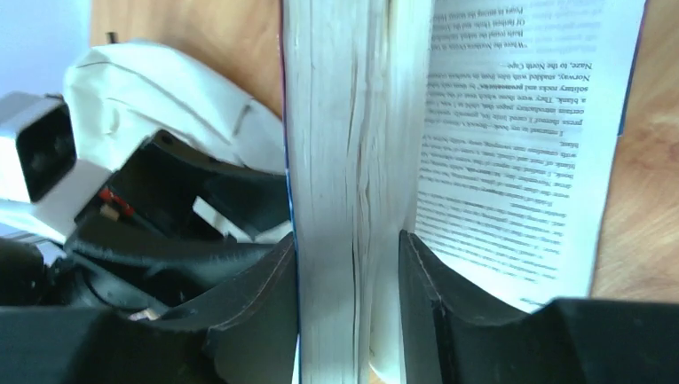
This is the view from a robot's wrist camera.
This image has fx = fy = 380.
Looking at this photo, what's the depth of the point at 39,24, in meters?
0.553 meters
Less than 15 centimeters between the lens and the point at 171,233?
no
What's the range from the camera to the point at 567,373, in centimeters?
3.0 centimeters
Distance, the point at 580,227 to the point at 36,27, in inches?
28.1 inches
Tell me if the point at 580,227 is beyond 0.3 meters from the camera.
no
